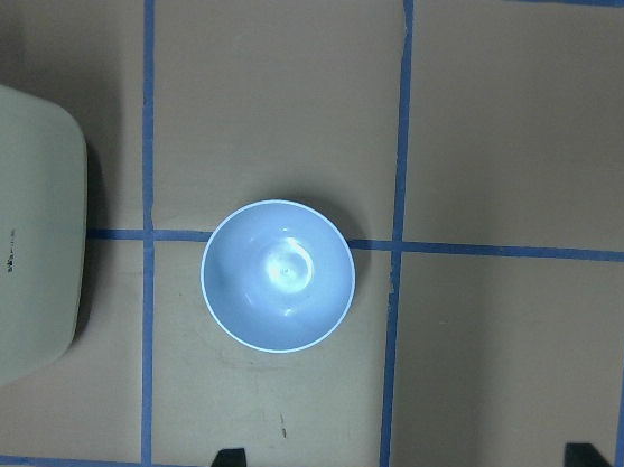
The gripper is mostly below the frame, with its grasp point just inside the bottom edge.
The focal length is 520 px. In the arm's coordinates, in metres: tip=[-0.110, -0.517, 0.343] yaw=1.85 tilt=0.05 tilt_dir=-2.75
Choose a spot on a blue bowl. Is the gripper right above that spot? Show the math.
Blue bowl: at (277, 262)
Spot straight below the gripper: (379, 306)
Error right in the picture ≈ -0.098 m
Error up in the picture ≈ 0.046 m
Picture right, in the arm's axes = (cos(yaw), sin(yaw)) = (cos(1.85), sin(1.85)) = (-0.276, 0.961)
Picture up, in the arm's axes = (-sin(yaw), cos(yaw)) = (-0.961, -0.276)
Move = error right × picture right + error up × picture up = -0.098 × (-0.276, 0.961) + 0.046 × (-0.961, -0.276) = (-0.017, -0.107) m
Target = tip + move = (-0.110, -0.517) + (-0.017, -0.107) = (-0.127, -0.624) m
Distance to move = √((-0.017)² + (-0.107)²) = 0.108 m
Lined up (within 0.02 m)? 0.108 ≥ 0.02, so no
